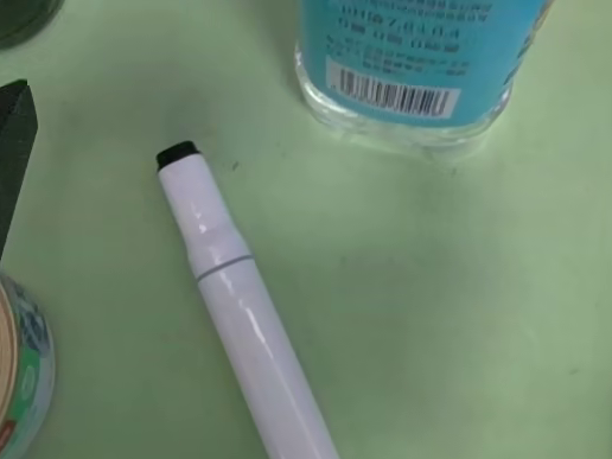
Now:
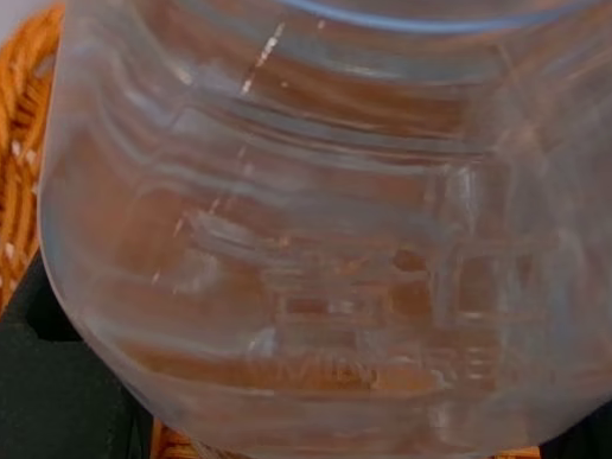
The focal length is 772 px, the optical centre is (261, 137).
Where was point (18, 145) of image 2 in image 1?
out of view
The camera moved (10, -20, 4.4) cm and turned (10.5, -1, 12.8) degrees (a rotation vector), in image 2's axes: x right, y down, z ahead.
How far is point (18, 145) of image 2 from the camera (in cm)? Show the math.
Match in image 1: out of view, so can't triangulate
Depth by eye ≈ 21.0 cm
